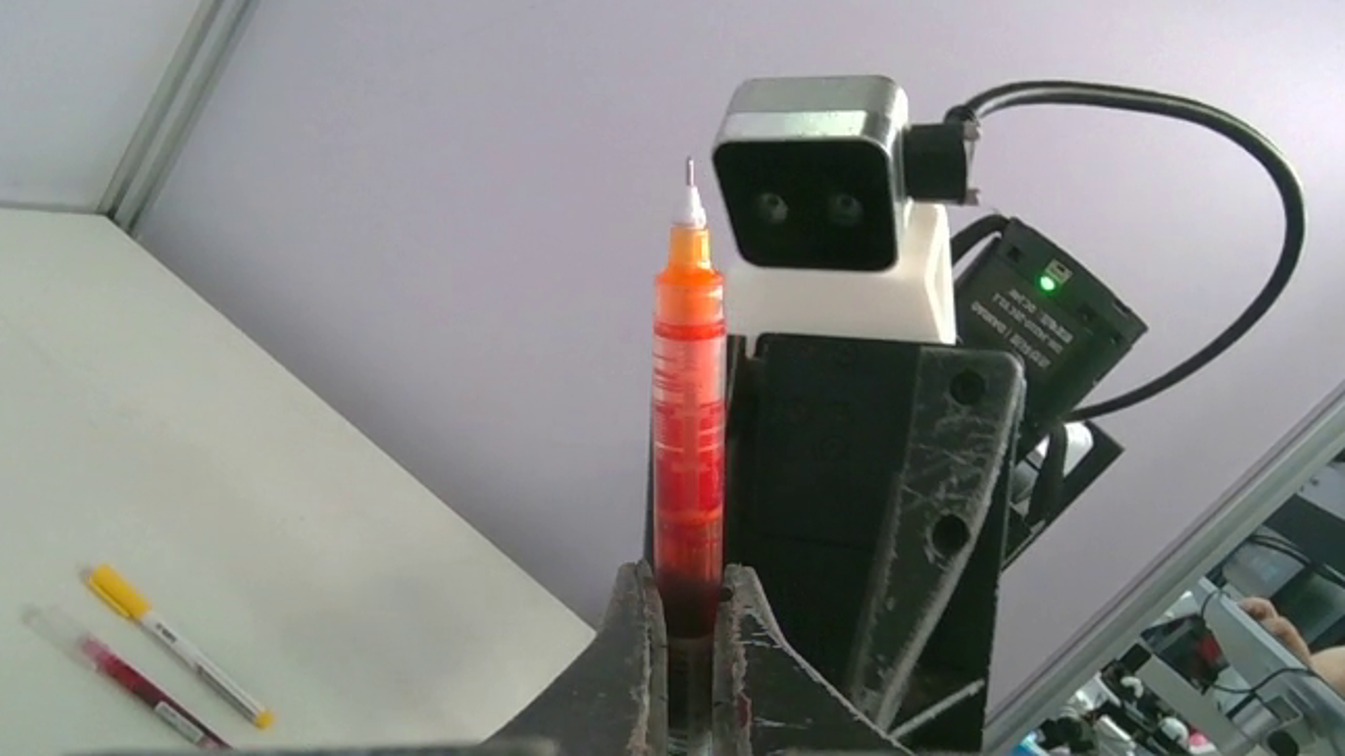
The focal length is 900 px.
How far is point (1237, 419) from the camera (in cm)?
77.9
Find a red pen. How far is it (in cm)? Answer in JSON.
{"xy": [48, 621], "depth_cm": 49.7}
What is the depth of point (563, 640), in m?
0.827
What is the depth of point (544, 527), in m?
0.925
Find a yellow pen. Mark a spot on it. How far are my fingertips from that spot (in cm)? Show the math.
Where the fingertips would meet: at (697, 587), depth ≈ 14.9 cm
Yellow pen: at (109, 586), depth ≈ 53.5 cm
Forward = object depth − fingertip depth = 53.5 − 14.9 = 38.6 cm
Right of the fingertips ≈ -35.9 cm
Down from the fingertips ≈ 4.6 cm
Total distance = √(forward² + right² + down²) = √(38.6² + (-35.9)² + 4.6²) = 52.9 cm
